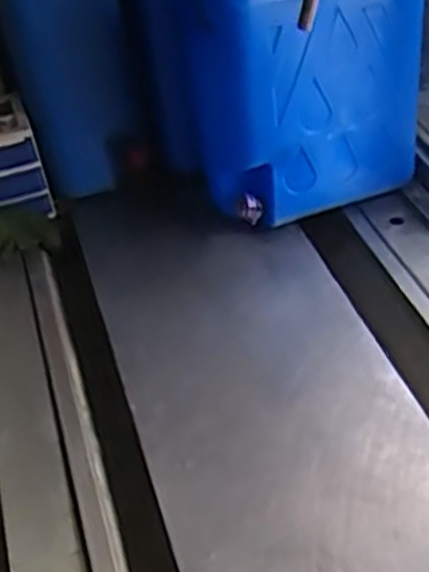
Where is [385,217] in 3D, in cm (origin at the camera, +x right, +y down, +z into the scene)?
(26.6, -10.6, 126.7)

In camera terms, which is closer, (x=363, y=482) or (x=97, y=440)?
(x=363, y=482)

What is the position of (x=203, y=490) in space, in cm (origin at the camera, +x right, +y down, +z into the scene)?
(-1.3, 22.9, 90.9)

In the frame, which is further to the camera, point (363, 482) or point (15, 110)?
point (15, 110)

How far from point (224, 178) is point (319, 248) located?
0.178 m

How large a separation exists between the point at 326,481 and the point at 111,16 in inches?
30.93

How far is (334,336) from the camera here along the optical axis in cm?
106.7

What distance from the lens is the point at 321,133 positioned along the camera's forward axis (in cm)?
117.2

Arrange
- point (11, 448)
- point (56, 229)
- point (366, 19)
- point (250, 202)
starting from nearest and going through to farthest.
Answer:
point (11, 448)
point (366, 19)
point (250, 202)
point (56, 229)

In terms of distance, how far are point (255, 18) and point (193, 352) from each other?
0.437m

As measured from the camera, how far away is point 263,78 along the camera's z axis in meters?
1.122

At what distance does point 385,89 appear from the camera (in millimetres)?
1194

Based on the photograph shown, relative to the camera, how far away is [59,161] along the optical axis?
130.2 cm

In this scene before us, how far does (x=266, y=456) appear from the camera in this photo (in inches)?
36.32

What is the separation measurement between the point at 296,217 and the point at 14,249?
17.11 inches

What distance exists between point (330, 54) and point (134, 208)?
426 millimetres

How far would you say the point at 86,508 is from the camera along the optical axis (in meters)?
0.930

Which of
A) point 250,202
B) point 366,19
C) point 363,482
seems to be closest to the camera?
point 363,482

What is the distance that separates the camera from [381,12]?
1.124m

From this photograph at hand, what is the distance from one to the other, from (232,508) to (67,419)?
0.824 ft

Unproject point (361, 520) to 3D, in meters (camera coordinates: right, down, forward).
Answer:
(0.155, 0.249, 0.846)

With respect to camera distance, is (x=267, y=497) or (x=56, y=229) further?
(x=56, y=229)

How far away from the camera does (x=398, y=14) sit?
3.751 feet
